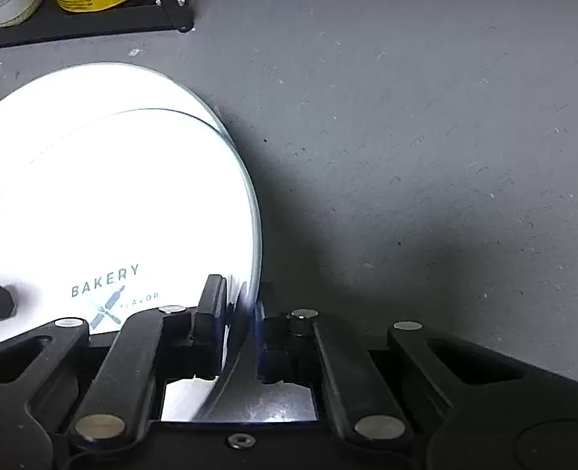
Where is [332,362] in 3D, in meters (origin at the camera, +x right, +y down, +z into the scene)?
(0.008, 0.022, 0.080)

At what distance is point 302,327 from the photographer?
105mm

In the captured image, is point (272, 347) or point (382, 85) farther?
point (382, 85)

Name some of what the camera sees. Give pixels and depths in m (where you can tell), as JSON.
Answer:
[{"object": "small plate", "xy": [114, 214]}, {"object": "black rack", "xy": [101, 22], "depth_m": 0.277}]

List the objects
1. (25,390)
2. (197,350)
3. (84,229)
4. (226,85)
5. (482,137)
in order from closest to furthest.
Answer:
(25,390) < (197,350) < (84,229) < (482,137) < (226,85)

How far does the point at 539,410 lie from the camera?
61 millimetres

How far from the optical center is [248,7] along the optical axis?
0.281m

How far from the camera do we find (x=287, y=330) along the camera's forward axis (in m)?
0.106

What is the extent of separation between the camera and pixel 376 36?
261mm

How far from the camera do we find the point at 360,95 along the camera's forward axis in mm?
252

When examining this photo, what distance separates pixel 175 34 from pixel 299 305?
19.0 centimetres

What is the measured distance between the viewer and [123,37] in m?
0.290

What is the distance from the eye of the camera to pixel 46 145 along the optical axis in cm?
21.9

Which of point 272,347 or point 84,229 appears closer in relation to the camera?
point 272,347

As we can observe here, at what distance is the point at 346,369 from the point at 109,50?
0.948 ft

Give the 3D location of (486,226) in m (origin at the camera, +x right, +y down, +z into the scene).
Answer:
(0.098, -0.002, 0.222)

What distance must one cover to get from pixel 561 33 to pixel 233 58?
0.209 m

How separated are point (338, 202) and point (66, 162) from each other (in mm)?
137
